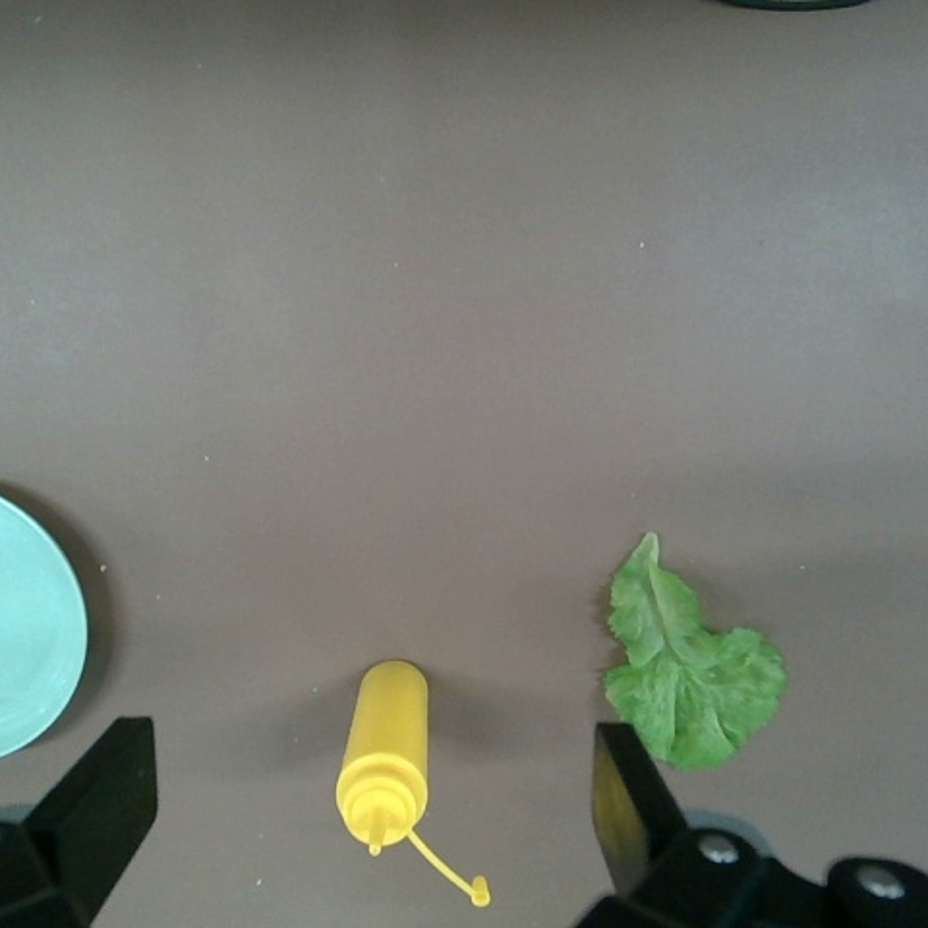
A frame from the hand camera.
[request] Would the leaf be right of centre in a horizontally flipped copy of this image?
[reply] no
[request] Should someone push the leaf leftward, as the camera sees it, to bring it within the gripper's reach?
[reply] yes
